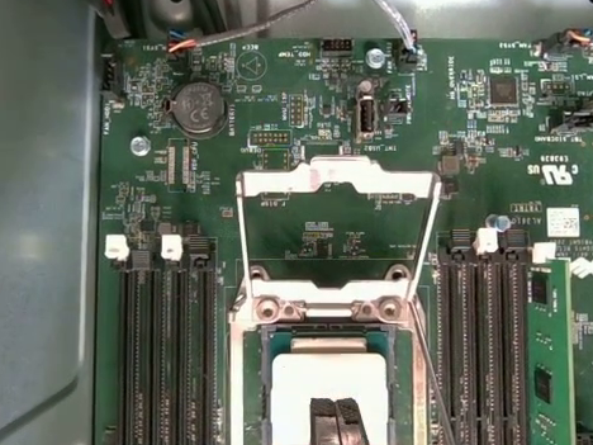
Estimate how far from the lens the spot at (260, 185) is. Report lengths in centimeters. About 14.7 centimeters.
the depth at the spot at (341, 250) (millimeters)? About 198 millimeters.
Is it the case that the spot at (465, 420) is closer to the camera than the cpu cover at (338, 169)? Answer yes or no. No.
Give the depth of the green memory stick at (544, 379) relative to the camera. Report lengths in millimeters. About 178 millimeters.
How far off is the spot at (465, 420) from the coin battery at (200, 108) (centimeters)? About 15.8 centimeters.
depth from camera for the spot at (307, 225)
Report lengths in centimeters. About 19.9 centimeters.
